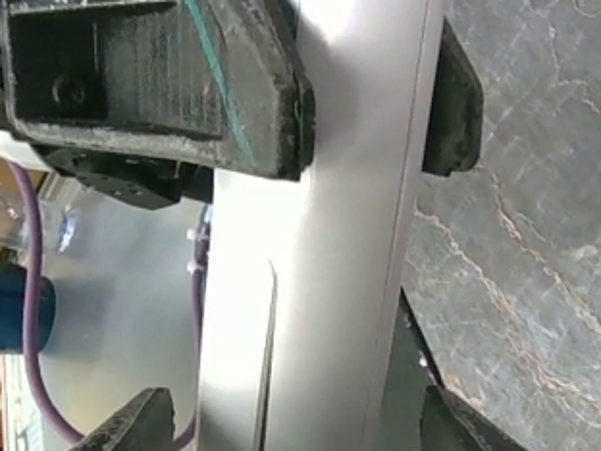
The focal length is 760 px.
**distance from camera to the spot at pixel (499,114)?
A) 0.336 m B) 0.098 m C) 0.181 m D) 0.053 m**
A)

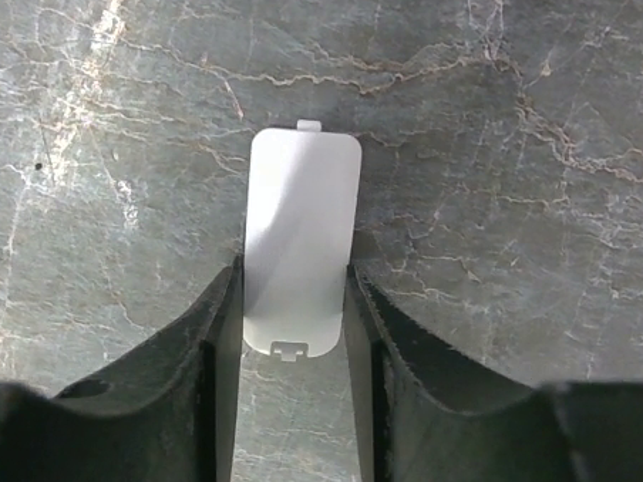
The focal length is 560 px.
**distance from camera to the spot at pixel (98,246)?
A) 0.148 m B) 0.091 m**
A)

